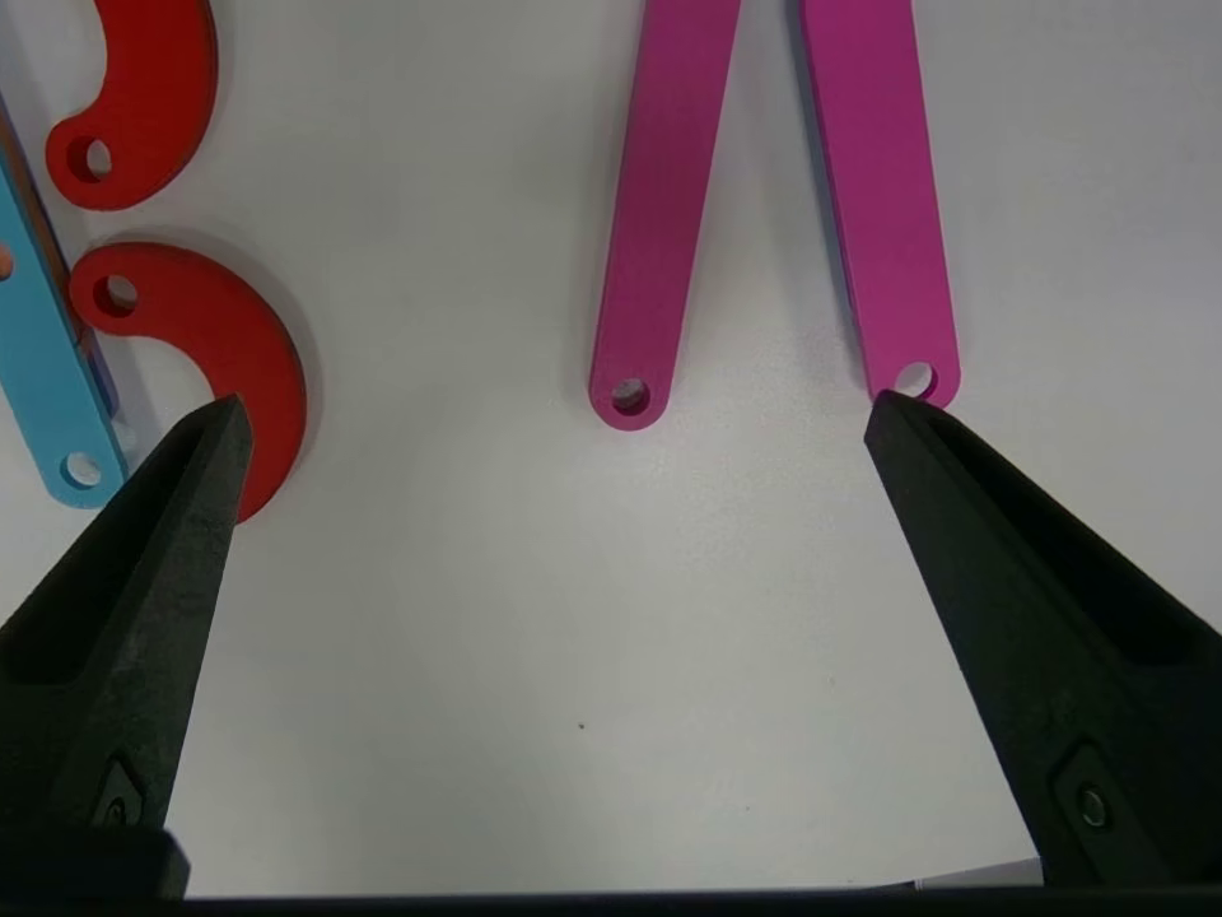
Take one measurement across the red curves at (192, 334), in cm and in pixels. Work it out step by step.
Real size ≈ 6.2 cm
Opposite edges: (121, 242), (293, 464)
Apparent size = √((293 - 121)² + (464 - 242)²) = 281 px
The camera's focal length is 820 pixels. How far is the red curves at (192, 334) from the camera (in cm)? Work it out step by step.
Distance from the camera = focal length · real size / apparent size = 820 · 6.2 / 281 = 18.1 cm
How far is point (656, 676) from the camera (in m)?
0.224
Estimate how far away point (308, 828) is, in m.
0.246
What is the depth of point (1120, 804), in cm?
7.4
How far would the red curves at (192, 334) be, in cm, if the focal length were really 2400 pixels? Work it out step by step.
Distance from the camera = focal length · real size / apparent size = 2400 · 6.2 / 281 = 53.0 cm
